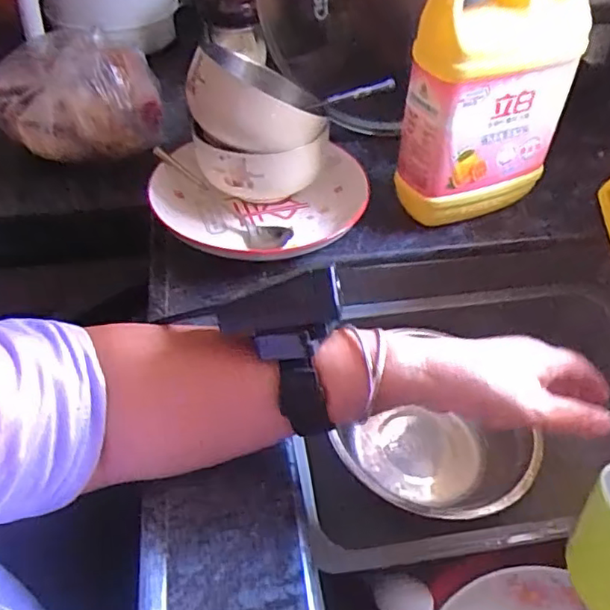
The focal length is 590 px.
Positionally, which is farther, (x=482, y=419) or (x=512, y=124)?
(x=512, y=124)

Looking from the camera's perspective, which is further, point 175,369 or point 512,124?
point 512,124

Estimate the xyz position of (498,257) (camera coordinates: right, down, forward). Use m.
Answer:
(0.182, -0.044, 0.554)

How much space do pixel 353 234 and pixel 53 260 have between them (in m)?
0.31

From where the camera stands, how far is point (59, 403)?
29.8 centimetres

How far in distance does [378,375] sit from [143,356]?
0.13 m

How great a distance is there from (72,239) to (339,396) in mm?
370

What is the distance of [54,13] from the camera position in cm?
72.9

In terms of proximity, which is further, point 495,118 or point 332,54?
point 332,54

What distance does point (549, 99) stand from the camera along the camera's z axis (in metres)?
0.49

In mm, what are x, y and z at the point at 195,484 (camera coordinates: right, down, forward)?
(-69, 114, 369)

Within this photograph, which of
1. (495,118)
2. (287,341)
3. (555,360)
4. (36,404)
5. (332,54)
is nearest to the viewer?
(36,404)

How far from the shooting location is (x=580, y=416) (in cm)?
34.2

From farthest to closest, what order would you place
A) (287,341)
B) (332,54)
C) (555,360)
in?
(332,54) > (555,360) > (287,341)

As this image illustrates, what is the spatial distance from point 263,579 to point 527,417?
0.573 ft

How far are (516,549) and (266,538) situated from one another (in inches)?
7.37

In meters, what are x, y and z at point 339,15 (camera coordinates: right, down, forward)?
(0.043, -0.362, 0.748)

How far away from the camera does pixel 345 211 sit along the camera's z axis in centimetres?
54.4

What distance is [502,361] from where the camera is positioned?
336 millimetres

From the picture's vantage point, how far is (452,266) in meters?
0.55

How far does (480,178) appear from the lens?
1.708 feet

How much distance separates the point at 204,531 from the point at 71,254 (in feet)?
1.18

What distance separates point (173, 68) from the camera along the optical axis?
0.77 metres
